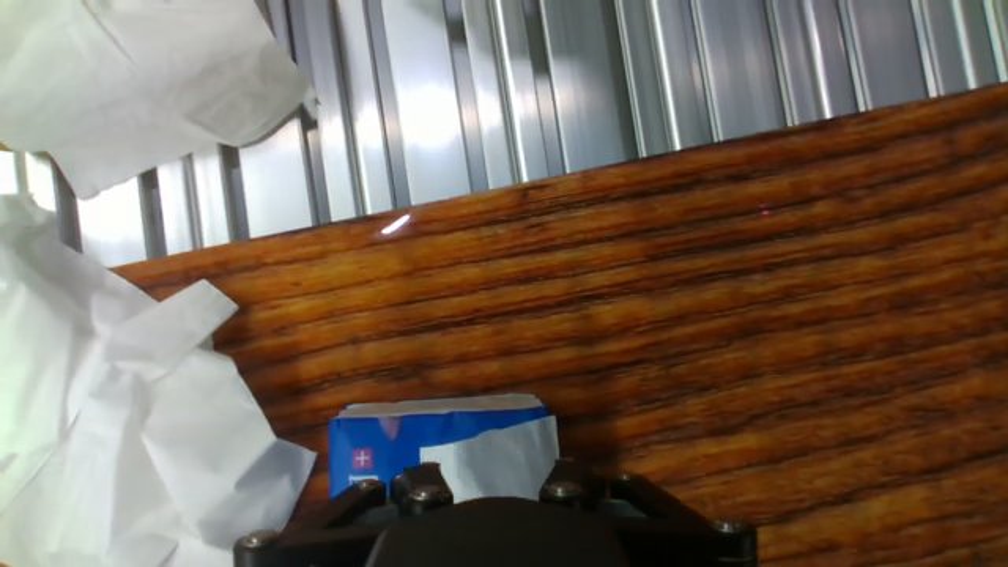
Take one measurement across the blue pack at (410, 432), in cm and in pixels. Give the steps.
Real size ≈ 9.1 cm
Endpoints: (330, 453), (538, 400)
Apparent size = √((538 - 330)² + (453 - 400)²) = 215 px
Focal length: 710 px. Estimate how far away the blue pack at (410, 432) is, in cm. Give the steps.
Distance from the camera = focal length × real size / apparent size = 710 × 9.1 / 215 = 30.1 cm
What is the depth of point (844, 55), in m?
0.367
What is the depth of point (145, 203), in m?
0.347
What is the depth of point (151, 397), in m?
0.313
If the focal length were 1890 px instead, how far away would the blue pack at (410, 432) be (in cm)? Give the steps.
Distance from the camera = focal length × real size / apparent size = 1890 × 9.1 / 215 = 80.0 cm
